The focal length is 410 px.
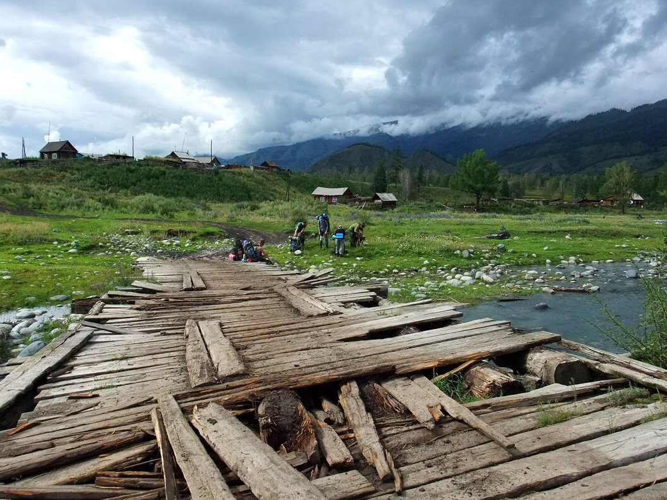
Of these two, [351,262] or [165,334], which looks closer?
[165,334]

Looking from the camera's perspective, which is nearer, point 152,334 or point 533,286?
point 152,334

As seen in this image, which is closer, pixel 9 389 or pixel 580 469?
pixel 580 469

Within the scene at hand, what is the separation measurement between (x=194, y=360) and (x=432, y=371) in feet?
10.4

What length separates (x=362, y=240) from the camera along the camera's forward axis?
22.8 m

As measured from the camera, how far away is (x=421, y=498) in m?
3.01

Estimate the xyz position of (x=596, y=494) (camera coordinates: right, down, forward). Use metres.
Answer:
(1.90, 1.77, 3.00)

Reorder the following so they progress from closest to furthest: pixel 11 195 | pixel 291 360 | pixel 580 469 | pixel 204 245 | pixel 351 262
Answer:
1. pixel 580 469
2. pixel 291 360
3. pixel 351 262
4. pixel 204 245
5. pixel 11 195

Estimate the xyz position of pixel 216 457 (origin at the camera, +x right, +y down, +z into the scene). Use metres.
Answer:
(-1.00, 1.77, 3.57)

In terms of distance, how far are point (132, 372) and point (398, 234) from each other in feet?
78.9

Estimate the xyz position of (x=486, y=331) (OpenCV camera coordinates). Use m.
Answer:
(2.53, 1.34, 6.83)

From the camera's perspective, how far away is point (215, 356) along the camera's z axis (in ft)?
18.6

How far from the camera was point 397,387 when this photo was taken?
16.0 ft

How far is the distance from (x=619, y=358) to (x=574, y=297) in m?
8.33

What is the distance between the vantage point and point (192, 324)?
7.28 meters

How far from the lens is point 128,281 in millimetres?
11886

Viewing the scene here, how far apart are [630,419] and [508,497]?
1.97 meters

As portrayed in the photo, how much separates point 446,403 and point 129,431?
3.13 m

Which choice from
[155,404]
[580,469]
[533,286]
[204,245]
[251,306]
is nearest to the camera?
[580,469]

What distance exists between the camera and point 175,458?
3.44m

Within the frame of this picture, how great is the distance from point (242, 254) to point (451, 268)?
9.19m

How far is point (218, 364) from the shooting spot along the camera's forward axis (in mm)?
5337

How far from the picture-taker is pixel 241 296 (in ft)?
33.2
